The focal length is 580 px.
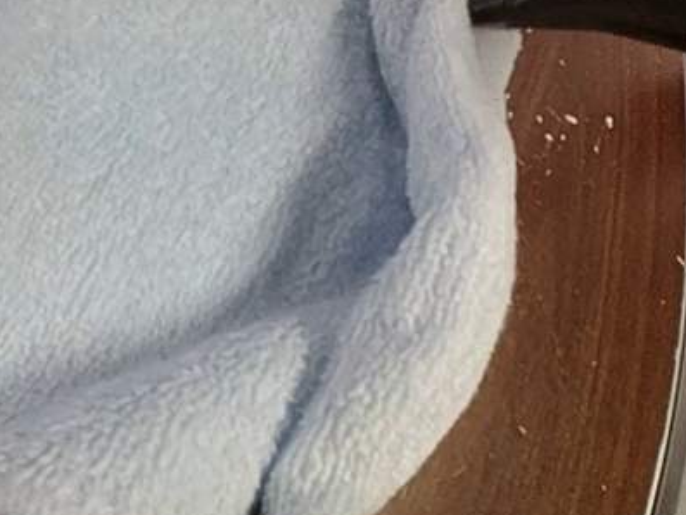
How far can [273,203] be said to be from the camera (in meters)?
0.113

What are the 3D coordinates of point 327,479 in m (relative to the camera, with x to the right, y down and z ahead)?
(-0.002, 0.032, 0.081)

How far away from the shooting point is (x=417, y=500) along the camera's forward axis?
12.4cm

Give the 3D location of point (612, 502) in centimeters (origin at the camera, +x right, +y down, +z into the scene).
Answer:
(8.6, 7.7, 16.1)

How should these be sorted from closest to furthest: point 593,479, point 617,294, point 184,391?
point 184,391
point 593,479
point 617,294

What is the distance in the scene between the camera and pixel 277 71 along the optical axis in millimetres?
123

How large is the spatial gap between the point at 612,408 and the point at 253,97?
146mm

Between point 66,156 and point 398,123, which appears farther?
point 398,123

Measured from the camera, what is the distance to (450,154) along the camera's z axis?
11.9 cm

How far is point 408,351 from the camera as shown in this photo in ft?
0.319

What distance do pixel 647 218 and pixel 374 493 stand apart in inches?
7.42

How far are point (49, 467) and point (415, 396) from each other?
5.7 cm

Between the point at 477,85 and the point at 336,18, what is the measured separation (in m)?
0.040

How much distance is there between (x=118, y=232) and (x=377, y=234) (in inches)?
2.15

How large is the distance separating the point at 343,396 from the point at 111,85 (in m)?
0.071

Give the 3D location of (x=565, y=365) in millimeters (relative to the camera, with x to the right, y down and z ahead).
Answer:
(67, 32, 164)

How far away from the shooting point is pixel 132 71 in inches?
4.10

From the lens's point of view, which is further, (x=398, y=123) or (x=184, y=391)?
(x=398, y=123)

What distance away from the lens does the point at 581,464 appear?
0.517 ft

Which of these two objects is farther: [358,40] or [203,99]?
[358,40]

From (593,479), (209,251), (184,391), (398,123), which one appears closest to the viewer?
(184,391)

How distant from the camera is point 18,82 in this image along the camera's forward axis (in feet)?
0.297

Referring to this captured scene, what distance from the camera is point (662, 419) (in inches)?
7.43
